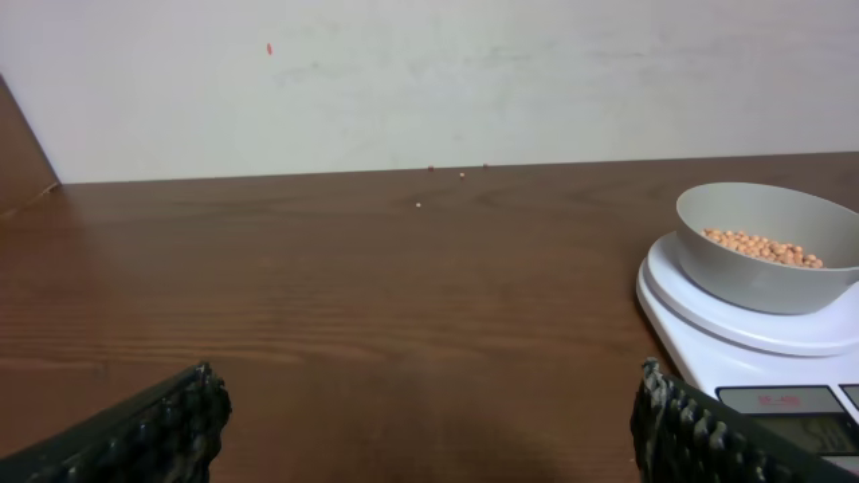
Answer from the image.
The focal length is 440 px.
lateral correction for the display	right
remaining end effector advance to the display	0.094 m
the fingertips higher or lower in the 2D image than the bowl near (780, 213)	lower
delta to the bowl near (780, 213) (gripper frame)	0.268 m right; 0.055 m down; 0.239 m forward
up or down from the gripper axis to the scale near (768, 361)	down
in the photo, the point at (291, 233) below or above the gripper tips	above
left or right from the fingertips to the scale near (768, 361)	right
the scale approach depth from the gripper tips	0.139 m
